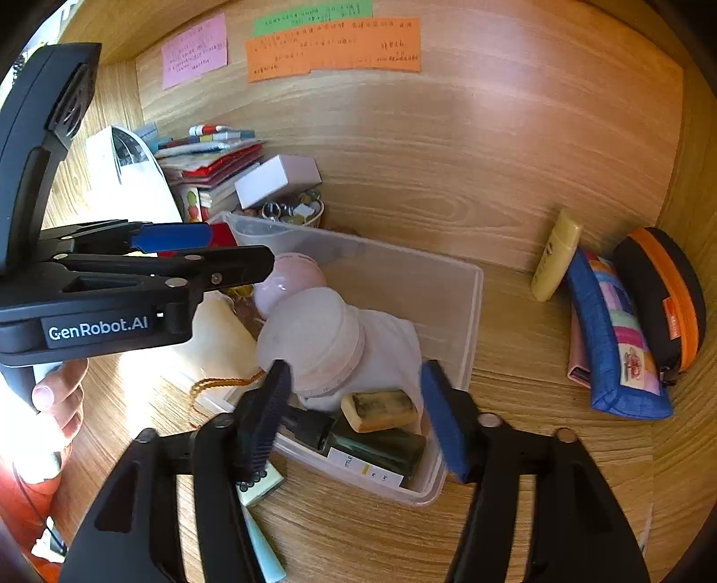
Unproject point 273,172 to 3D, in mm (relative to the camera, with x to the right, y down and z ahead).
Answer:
(-82, -126, 248)

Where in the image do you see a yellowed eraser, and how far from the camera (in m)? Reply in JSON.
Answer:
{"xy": [379, 408], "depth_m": 0.140}

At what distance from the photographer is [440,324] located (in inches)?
9.21

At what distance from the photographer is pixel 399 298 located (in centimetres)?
23.7

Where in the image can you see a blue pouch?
[614, 340]

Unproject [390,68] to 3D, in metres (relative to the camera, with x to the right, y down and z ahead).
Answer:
(0.035, -0.226, 0.201)

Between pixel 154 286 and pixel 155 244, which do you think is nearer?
pixel 154 286

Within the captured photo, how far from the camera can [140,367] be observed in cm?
20.4

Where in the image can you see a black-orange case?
(663, 292)

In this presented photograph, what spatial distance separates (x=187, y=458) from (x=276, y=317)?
11.6cm

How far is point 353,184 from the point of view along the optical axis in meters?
0.305

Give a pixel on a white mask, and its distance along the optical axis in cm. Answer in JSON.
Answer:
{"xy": [392, 347], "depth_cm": 17.9}

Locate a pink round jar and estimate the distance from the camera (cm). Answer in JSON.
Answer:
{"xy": [287, 282], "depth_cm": 20.1}

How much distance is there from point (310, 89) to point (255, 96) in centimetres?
7.7

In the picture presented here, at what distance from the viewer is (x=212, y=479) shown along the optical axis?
0.049 m

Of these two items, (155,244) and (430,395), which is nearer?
(430,395)

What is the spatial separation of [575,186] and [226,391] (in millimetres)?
358

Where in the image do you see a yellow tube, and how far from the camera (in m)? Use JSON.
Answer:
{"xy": [556, 255], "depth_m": 0.219}

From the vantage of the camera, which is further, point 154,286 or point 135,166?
point 135,166

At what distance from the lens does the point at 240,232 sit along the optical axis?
264mm

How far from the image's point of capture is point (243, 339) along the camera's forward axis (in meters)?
0.166

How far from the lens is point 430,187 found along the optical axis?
0.277 m

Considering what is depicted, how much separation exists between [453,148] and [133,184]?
36.5cm
